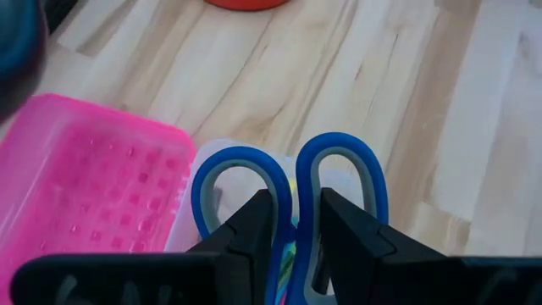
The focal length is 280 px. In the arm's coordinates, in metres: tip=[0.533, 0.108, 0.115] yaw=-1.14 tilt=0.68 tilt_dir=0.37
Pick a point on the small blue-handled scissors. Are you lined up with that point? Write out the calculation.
Small blue-handled scissors: pixel (282, 193)
Spot straight below the gripper: (297, 202)
Gap right in the image ≈ -0.007 m
Gap up in the image ≈ 0.002 m
Image right, in the arm's axes = (cos(yaw), sin(yaw)) = (cos(-1.14), sin(-1.14)) = (0.418, -0.909)
Image up, in the arm's axes = (-sin(yaw), cos(yaw)) = (0.909, 0.418)
Move = gap right · image right + gap up · image up = -0.007 · (0.418, -0.909) + 0.002 · (0.909, 0.418) = (-0.001, 0.007) m
New position = tip + move = (0.533, 0.108) + (-0.001, 0.007) = (0.532, 0.115) m
Distance to move = √((-0.001)² + 0.007²) = 0.007 m
Lined up (within 0.02 m)? 0.007 < 0.02, so yes
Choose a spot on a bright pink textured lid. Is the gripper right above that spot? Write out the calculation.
Bright pink textured lid: pixel (80, 196)
Spot straight below the gripper: (297, 202)
Gap right in the image ≈ -0.156 m
Gap up in the image ≈ 0.021 m
Image right, in the arm's axes = (cos(yaw), sin(yaw)) = (cos(-1.14), sin(-1.14)) = (0.418, -0.909)
Image up, in the arm's axes = (-sin(yaw), cos(yaw)) = (0.909, 0.418)
Move = gap right · image right + gap up · image up = -0.156 · (0.418, -0.909) + 0.021 · (0.909, 0.418) = (-0.046, 0.151) m
New position = tip + move = (0.533, 0.108) + (-0.046, 0.151) = (0.487, 0.259) m
Distance to move = √((-0.046)² + 0.151²) = 0.158 m
Lined up (within 0.02 m)? 0.158 ≥ 0.02, so no
